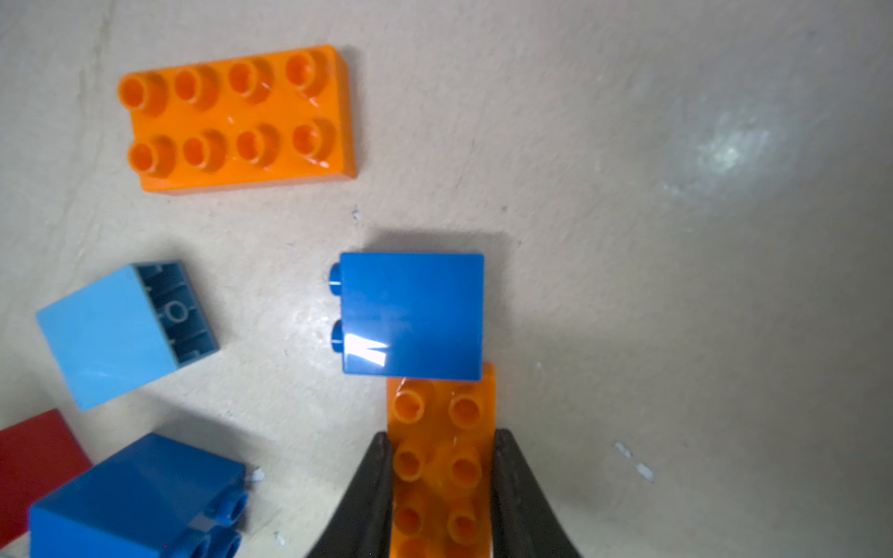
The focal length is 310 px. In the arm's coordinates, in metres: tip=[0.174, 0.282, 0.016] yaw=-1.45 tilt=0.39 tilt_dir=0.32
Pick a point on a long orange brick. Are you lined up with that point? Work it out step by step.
Long orange brick: at (440, 464)
Where the gripper would land: (443, 455)
Offset right in the image ≈ -0.001 m
Offset up in the image ≈ 0.002 m
Image right, in the arm's axes = (cos(yaw), sin(yaw)) = (cos(-1.45), sin(-1.45)) = (0.121, -0.993)
Image up, in the arm's axes = (-sin(yaw), cos(yaw)) = (0.993, 0.121)
Move = offset right × image right + offset up × image up = -0.001 × (0.121, -0.993) + 0.002 × (0.993, 0.121) = (0.002, 0.001) m
Target = tip + move = (0.174, 0.282) + (0.002, 0.001) = (0.176, 0.283) m
Length of the move = √(0.002² + 0.001²) = 0.002 m
Lined up (within 0.02 m)? 0.002 < 0.02, so yes
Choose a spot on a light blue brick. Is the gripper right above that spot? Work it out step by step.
Light blue brick: at (110, 333)
Where the gripper would land: (443, 455)
Offset right in the image ≈ -0.101 m
Offset up in the image ≈ 0.034 m
Image right, in the arm's axes = (cos(yaw), sin(yaw)) = (cos(-1.45), sin(-1.45)) = (0.121, -0.993)
Image up, in the arm's axes = (-sin(yaw), cos(yaw)) = (0.993, 0.121)
Move = offset right × image right + offset up × image up = -0.101 × (0.121, -0.993) + 0.034 × (0.993, 0.121) = (0.022, 0.104) m
Target = tip + move = (0.174, 0.282) + (0.022, 0.104) = (0.196, 0.386) m
Length of the move = √(0.022² + 0.104²) = 0.106 m
Lined up (within 0.02 m)? 0.106 ≥ 0.02, so no
